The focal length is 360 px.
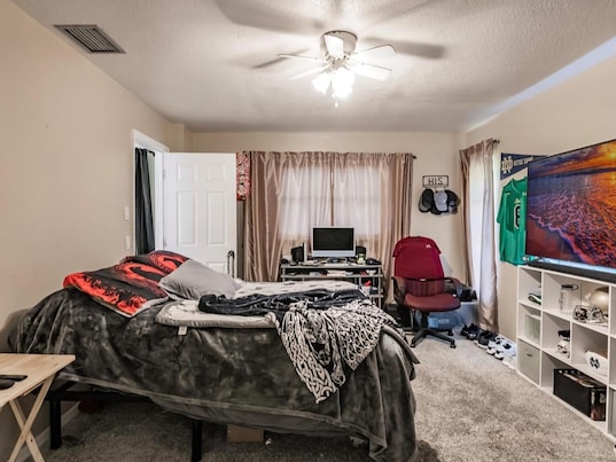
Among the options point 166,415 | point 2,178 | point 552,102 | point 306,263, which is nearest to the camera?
point 2,178

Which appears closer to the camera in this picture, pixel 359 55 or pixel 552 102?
pixel 359 55

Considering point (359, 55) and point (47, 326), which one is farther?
point (359, 55)

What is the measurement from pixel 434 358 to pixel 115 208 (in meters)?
3.17

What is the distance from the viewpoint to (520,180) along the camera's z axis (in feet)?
11.7

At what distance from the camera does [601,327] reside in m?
2.36

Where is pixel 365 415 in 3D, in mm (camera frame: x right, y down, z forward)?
(287, 927, 1837)

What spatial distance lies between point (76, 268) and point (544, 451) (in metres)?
3.11

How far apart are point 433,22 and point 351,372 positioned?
6.62 feet

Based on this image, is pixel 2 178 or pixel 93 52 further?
pixel 93 52

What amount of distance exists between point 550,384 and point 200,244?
3.46 metres

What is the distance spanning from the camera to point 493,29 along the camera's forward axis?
220cm

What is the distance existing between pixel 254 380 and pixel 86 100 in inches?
89.4

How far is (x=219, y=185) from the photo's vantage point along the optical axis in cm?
403

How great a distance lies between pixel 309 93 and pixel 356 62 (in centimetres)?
88

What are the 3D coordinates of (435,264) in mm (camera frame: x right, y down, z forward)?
(1411, 368, 4055)

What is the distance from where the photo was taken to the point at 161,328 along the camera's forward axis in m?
1.98

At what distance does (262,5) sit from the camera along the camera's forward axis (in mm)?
1934

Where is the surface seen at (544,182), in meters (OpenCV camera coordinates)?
(1.86, -0.38, 2.89)

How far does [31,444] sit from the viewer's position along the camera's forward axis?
165 centimetres

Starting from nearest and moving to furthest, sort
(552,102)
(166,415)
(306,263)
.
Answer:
1. (166,415)
2. (552,102)
3. (306,263)

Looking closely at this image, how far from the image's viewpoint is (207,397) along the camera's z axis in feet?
6.25

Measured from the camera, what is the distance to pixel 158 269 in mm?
2653
